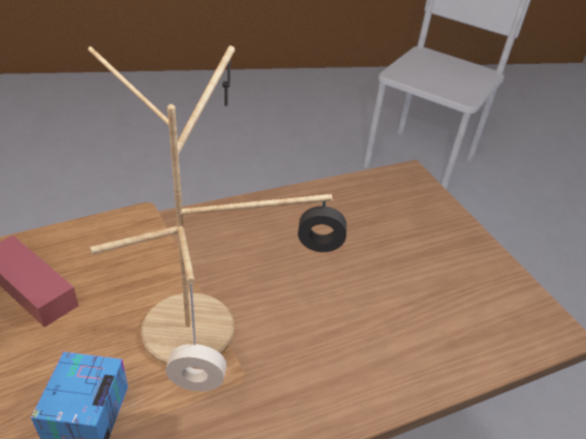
How far is the block @ [29, 280] from where the picture was taken? Reply in plain English.
=> Approximately 0.862 metres.
What distance is the box @ [81, 402] from the camera at? Reply in plain English.
=> The box @ [81, 402] sits about 0.688 metres away.
I wonder if the point at [155, 145] is further away from the camera than the point at [44, 316]. Answer yes or no.
=> yes
Which is closer: the point at [519, 272], the point at [10, 320]? Reply in plain English.
=> I'd say the point at [10, 320].
Roughly how far is the point at [313, 341] from the block @ [29, 280] in the actual scene? Reply in plain English.
=> It comes to 0.443 metres.
Estimate the distance between the camera and the point at [75, 415]. Reply in plain English.
=> 0.674 metres, roughly.
What depth would a depth sensor at the camera report for the point at [313, 341]? Reply in plain English.
=> Roughly 0.868 metres.
How far into the scene is the point at [143, 364], counting from the camera? Reply in plain English.
=> Roughly 0.813 metres from the viewpoint.
